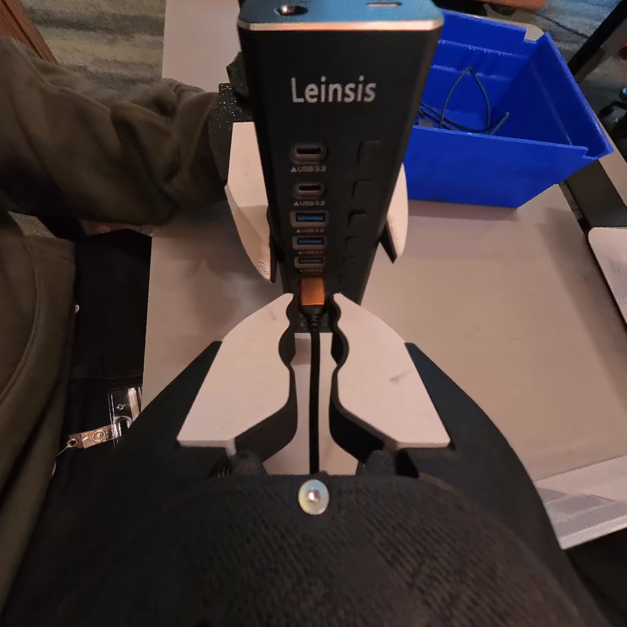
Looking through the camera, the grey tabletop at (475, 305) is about 31.6 cm away.
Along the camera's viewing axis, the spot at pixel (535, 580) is 4.1 cm out.
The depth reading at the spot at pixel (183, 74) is 35.7 cm.
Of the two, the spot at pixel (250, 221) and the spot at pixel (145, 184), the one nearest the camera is the spot at pixel (250, 221).
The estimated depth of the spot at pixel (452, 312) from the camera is 30.7 cm.
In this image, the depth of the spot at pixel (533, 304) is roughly 33.1 cm.
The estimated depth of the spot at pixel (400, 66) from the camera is 6.9 cm.
